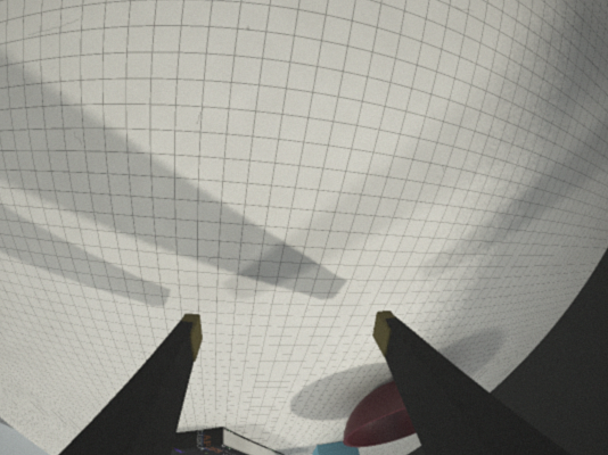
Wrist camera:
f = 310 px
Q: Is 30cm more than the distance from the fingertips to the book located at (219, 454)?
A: Yes
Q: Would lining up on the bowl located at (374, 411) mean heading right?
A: Yes
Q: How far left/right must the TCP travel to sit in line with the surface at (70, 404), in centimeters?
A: Left 19.0cm
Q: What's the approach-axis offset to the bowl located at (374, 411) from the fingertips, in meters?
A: 0.022m
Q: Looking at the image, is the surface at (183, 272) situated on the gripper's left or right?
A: Left
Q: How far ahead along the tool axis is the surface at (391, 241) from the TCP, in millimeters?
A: 6mm
